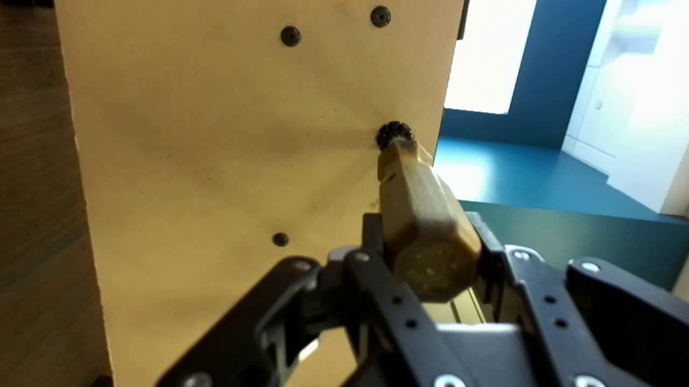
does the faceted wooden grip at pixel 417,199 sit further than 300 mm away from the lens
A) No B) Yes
A) No
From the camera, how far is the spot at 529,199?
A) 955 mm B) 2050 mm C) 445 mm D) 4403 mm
B) 2050 mm
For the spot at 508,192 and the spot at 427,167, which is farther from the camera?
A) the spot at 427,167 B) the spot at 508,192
B) the spot at 508,192
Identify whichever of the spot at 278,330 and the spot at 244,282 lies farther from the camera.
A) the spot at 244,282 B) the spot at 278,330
A) the spot at 244,282
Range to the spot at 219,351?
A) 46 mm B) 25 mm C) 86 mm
C) 86 mm
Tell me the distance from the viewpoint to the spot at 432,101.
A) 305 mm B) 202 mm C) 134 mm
A) 305 mm
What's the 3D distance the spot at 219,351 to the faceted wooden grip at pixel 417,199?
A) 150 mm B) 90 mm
B) 90 mm
